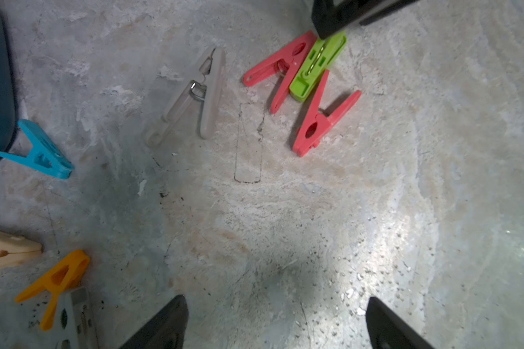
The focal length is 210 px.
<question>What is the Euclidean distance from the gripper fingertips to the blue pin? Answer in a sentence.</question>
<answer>Right now, the blue pin is 0.188 m from the gripper tips.</answer>
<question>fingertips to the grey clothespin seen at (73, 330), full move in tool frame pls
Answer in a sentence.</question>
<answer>Getting the fingertips onto the grey clothespin seen at (73, 330) requires moving 0.131 m left, 0.050 m down and 0.016 m forward.</answer>
